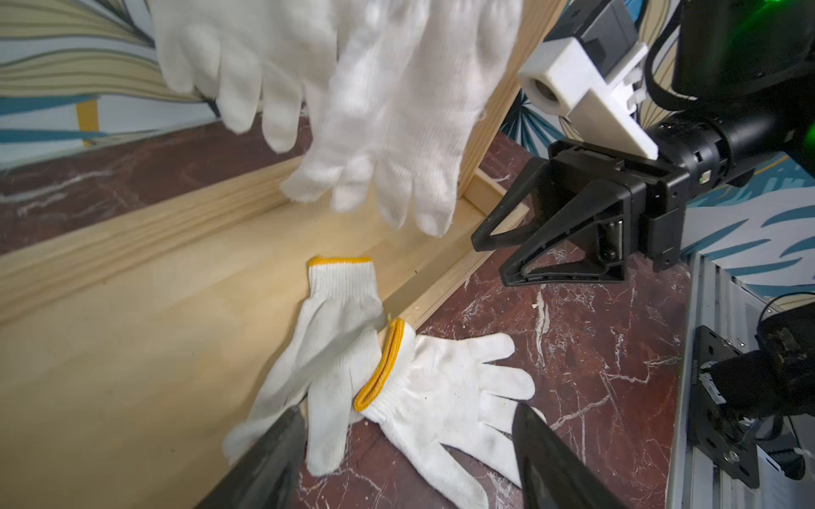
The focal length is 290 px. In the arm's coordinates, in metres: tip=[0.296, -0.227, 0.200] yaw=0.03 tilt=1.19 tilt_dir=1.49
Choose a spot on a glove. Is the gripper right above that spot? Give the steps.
Glove: at (434, 395)
Spot straight below the gripper: (346, 473)
Gap right in the picture ~ 0.076 m
Gap up in the picture ~ 0.059 m
Picture right, in the arm's axes = (cos(yaw), sin(yaw)) = (cos(0.03), sin(0.03)) = (1.000, 0.030)
Picture up, in the arm's axes = (-sin(yaw), cos(yaw)) = (-0.030, 1.000)
Move = gap right * picture right + gap up * picture up = 0.076 * (1.000, 0.030) + 0.059 * (-0.030, 1.000) = (0.074, 0.061) m
New position = tip + move = (0.296, -0.227) + (0.074, 0.061) = (0.370, -0.166) m
Distance to move = sqrt(0.074**2 + 0.061**2) = 0.096 m
Lined up (within 0.02 m)? 0.096 >= 0.02, so no
